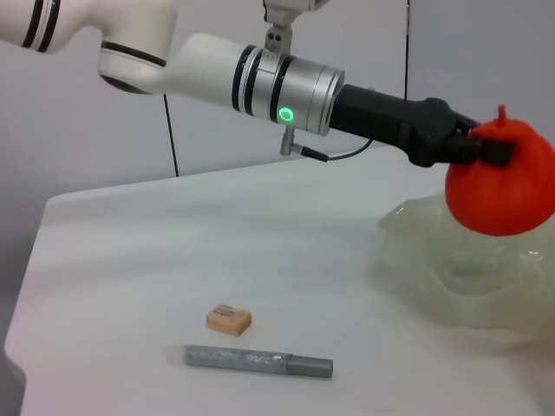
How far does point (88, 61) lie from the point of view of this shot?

75.8 cm

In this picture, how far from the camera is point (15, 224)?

80.1 cm

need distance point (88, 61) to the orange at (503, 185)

60.4 cm

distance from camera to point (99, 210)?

71.5 cm

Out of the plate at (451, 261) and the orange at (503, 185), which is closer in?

the orange

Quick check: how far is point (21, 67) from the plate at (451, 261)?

61.6 cm

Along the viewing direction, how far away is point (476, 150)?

40.3 cm

